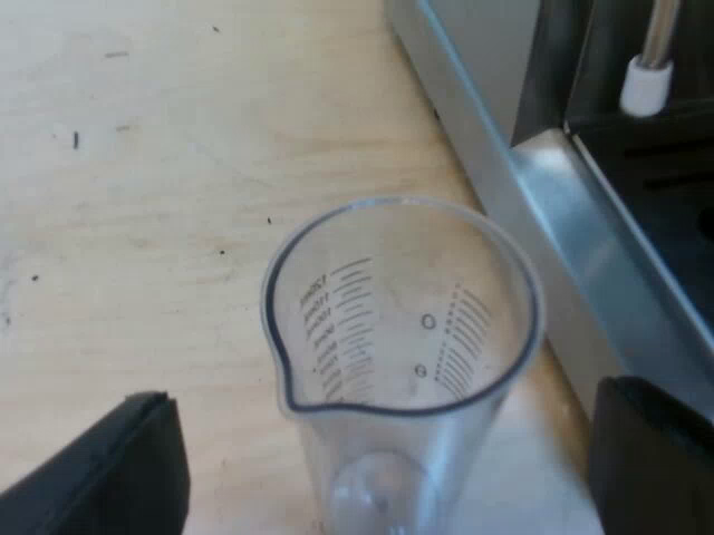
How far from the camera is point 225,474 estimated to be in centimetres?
22.2

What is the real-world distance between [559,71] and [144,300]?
6.79 inches

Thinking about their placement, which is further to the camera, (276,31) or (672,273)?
(276,31)

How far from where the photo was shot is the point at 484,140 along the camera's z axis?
0.852 ft

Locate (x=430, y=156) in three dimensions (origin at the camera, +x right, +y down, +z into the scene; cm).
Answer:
(3.0, -6.0, 31.6)

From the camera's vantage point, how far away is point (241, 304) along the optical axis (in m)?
0.263

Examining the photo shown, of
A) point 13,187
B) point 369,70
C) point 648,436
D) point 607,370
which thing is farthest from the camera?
point 369,70

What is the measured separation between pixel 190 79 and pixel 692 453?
31.7cm

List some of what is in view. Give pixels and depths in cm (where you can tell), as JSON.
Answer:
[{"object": "wooden table", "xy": [145, 167], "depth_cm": 30.7}, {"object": "measuring glass", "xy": [402, 323]}]

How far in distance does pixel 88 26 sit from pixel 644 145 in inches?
11.73

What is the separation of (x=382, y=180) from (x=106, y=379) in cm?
14.3

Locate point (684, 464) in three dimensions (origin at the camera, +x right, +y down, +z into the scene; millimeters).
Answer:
(41, 23, 87)

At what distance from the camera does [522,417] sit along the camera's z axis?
0.236 metres

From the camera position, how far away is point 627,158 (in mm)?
234

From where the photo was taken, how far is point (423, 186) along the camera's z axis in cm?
30.3

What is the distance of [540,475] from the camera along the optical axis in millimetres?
224

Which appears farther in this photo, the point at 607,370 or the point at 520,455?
the point at 520,455

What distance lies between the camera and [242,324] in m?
0.257
